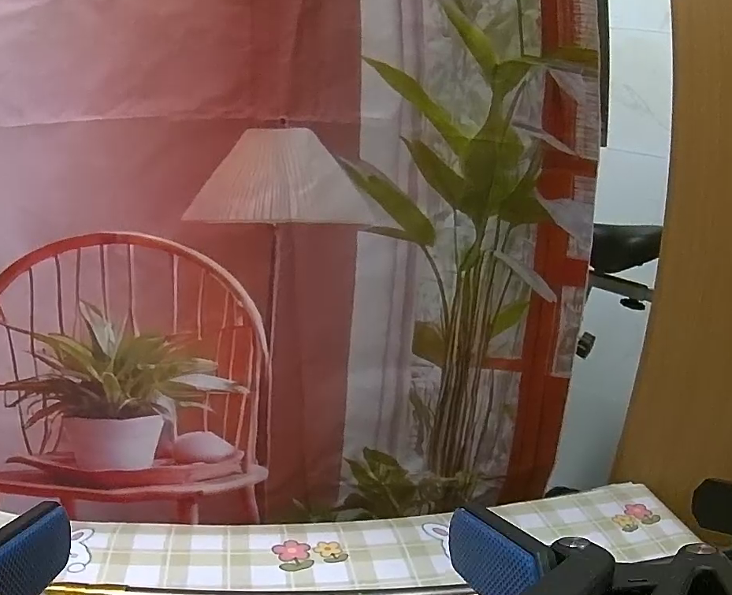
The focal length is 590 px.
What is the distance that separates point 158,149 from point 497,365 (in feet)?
1.893

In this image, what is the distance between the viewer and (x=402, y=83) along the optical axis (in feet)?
2.451

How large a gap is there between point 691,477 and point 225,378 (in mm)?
682

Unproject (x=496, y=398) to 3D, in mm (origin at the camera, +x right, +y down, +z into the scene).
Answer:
(209, 153, 906)

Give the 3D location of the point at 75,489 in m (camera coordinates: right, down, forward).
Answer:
(-0.416, 0.274, 0.745)

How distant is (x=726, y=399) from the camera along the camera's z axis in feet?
2.265

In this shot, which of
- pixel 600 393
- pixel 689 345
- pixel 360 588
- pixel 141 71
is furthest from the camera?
pixel 600 393

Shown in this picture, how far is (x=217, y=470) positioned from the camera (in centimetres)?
80.6

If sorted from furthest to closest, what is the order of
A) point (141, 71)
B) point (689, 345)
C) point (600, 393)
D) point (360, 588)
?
point (600, 393)
point (689, 345)
point (141, 71)
point (360, 588)

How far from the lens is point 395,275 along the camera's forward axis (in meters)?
0.811

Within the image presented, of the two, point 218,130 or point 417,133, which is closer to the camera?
point 218,130

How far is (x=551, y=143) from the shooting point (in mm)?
835

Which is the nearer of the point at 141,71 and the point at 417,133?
the point at 141,71

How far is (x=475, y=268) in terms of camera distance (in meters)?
0.845

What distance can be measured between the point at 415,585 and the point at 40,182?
640mm

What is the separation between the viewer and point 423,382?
0.867 metres

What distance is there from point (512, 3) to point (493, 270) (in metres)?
0.398

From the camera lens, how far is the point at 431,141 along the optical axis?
2.557 feet

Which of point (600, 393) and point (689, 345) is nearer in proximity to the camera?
point (689, 345)

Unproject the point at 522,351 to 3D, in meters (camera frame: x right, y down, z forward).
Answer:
(0.246, 0.078, 0.902)

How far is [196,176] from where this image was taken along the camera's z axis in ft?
2.284

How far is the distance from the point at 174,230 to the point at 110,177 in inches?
4.13

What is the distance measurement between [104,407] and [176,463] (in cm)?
13.5
